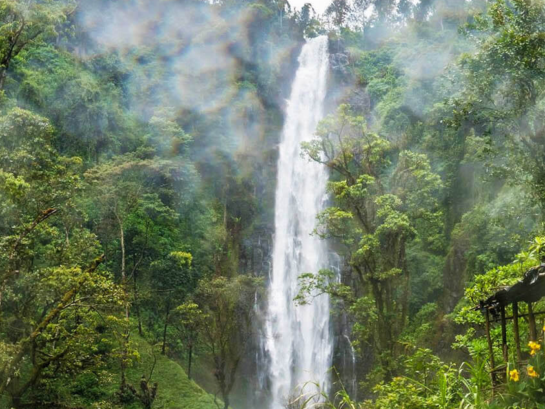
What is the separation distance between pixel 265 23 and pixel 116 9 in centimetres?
598

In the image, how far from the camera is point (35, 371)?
1409cm

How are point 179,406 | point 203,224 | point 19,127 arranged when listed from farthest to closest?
1. point 203,224
2. point 179,406
3. point 19,127

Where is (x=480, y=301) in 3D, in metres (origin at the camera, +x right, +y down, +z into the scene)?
(2.23, 1.04, 8.00)

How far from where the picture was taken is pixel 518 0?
35.0ft

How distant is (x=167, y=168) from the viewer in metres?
22.9

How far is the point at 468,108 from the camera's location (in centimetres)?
1137

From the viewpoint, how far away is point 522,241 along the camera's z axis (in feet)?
49.1

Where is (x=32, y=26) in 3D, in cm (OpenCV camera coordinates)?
(-440, -330, 1473)

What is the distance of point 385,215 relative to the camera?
57.0 ft

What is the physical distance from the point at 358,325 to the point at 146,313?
24.5ft

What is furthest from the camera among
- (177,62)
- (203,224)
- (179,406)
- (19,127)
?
(177,62)

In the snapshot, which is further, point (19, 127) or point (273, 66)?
point (273, 66)

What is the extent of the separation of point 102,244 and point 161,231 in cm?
178

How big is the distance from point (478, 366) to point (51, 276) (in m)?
10.0

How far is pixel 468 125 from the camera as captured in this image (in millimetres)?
21439

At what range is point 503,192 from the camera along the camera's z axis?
18.2 meters

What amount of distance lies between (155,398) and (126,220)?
18.9 feet

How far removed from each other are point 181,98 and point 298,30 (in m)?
8.15

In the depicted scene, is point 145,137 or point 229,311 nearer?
point 229,311

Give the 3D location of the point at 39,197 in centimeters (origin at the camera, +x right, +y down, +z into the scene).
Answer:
(-433, -13, 1494)

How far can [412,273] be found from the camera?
21069 millimetres

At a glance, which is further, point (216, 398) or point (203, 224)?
point (203, 224)
